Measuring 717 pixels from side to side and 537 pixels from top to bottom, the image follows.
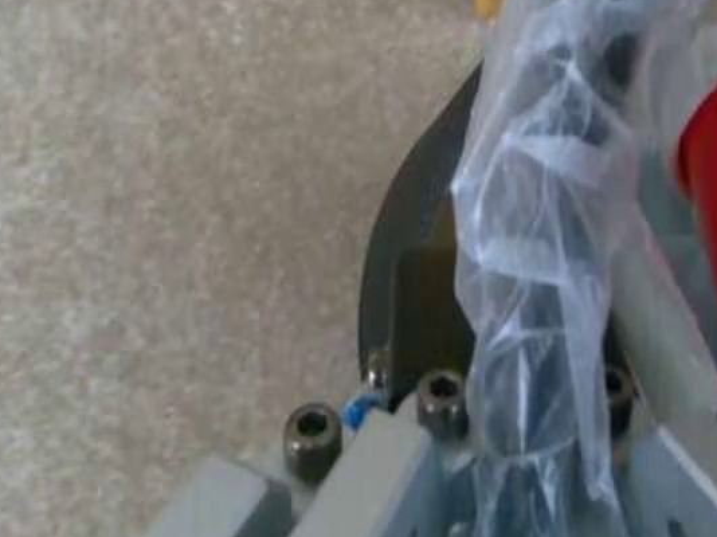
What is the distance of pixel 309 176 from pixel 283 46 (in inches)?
2.72

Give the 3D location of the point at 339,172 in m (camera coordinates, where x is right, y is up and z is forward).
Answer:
(-0.012, 0.047, 0.427)

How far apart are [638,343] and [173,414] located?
0.313 meters

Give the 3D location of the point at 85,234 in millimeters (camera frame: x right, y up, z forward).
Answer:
(-158, 16, 397)

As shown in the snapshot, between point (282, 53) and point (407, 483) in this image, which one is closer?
point (407, 483)

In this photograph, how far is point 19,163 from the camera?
398 millimetres

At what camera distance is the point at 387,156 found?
0.434 m

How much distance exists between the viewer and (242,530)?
0.082 m

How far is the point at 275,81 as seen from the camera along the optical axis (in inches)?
16.94

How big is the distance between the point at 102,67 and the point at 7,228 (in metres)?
0.090

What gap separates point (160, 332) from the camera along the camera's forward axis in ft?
1.293

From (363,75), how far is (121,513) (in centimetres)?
24.7

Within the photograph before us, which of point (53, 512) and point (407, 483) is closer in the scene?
point (407, 483)

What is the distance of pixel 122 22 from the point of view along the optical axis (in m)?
0.421

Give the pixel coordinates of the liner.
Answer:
(535, 286)

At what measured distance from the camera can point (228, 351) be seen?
0.398 meters

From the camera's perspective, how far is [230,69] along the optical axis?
0.427m

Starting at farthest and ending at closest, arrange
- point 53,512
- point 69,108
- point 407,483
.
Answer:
point 69,108 → point 53,512 → point 407,483
